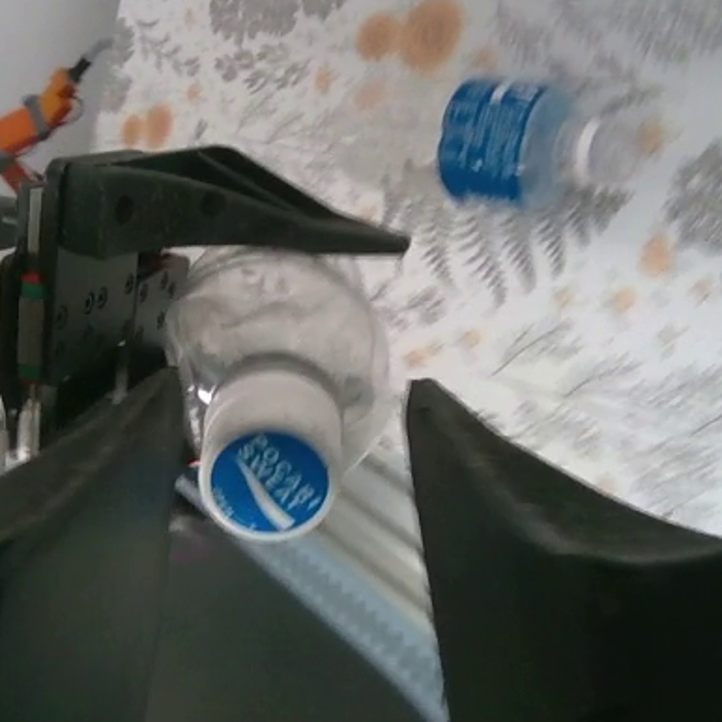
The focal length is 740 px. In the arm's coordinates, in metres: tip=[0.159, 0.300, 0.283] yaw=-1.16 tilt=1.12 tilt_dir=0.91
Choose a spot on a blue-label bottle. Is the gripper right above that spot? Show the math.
Blue-label bottle: at (524, 141)
Going straight down, the gripper lands at: (321, 390)
Error right in the image ~ -0.061 m (measured in the arm's xy plane; from this camera angle, the point appears right of the landing spot)
Error up in the image ~ 0.102 m
Image right, in the arm's axes = (cos(yaw), sin(yaw)) = (cos(-1.16), sin(-1.16)) = (0.399, -0.917)
Image up, in the arm's axes = (-sin(yaw), cos(yaw)) = (0.917, 0.399)
Move = error right * image right + error up * image up = -0.061 * (0.399, -0.917) + 0.102 * (0.917, 0.399) = (0.069, 0.097) m
New position = tip + move = (0.159, 0.300) + (0.069, 0.097) = (0.228, 0.397) m
Distance to move = sqrt(0.069**2 + 0.097**2) = 0.119 m
Lined up (within 0.02 m)? 0.119 >= 0.02, so no
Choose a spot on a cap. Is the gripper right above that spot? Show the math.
Cap: at (266, 479)
Going straight down, the gripper lands at: (321, 390)
Error right in the image ~ -0.005 m
Error up in the image ~ -0.017 m
Image right, in the arm's axes = (cos(yaw), sin(yaw)) = (cos(-1.16), sin(-1.16)) = (0.399, -0.917)
Image up, in the arm's axes = (-sin(yaw), cos(yaw)) = (0.917, 0.399)
Move = error right * image right + error up * image up = -0.005 * (0.399, -0.917) + (-0.017) * (0.917, 0.399) = (-0.018, -0.002) m
New position = tip + move = (0.159, 0.300) + (-0.018, -0.002) = (0.141, 0.298) m
Distance to move = sqrt((-0.018)**2 + (-0.002)**2) = 0.018 m
Lined up (within 0.02 m)? 0.018 < 0.02, so yes
